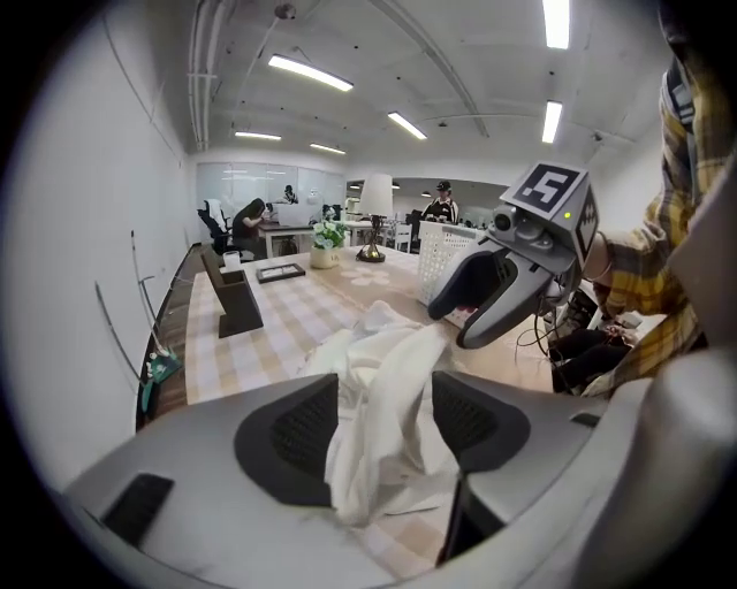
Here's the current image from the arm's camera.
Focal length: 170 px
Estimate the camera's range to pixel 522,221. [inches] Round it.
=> Pixel 522,221 sits about 5 inches away.
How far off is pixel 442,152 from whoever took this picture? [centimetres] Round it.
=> Pixel 442,152 sits about 382 centimetres away.
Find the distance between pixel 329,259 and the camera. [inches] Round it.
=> Roughly 25 inches.
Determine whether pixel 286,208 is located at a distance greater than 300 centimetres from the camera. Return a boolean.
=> False
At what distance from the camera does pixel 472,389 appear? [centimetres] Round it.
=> It's about 6 centimetres away.
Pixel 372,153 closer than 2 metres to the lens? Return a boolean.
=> False
